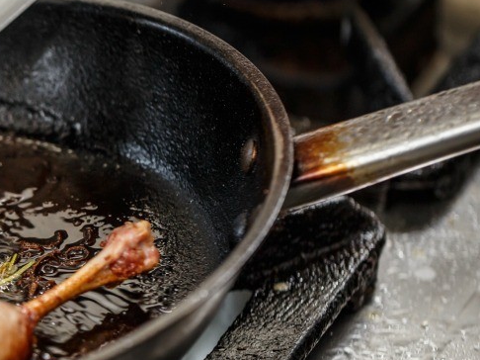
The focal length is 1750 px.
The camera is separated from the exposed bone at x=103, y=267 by 60.7 centimetres.
